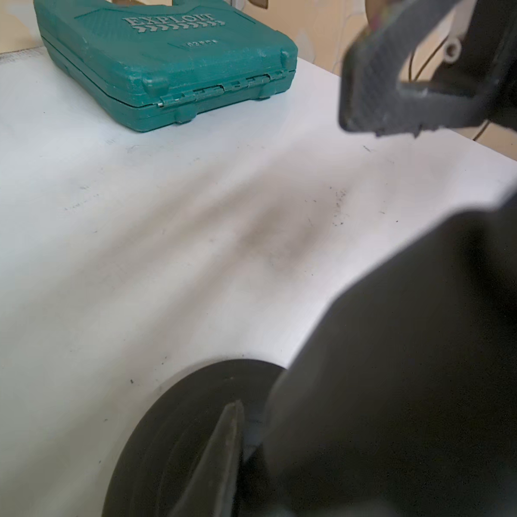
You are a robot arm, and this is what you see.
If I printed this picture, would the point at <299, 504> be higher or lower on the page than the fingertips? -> Lower.
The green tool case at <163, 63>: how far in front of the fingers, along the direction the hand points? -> 24.8 centimeters.
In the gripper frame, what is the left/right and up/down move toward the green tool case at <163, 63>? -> Left by 10.2 centimeters and up by 11.8 centimeters.
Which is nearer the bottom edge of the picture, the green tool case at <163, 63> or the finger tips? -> The finger tips.
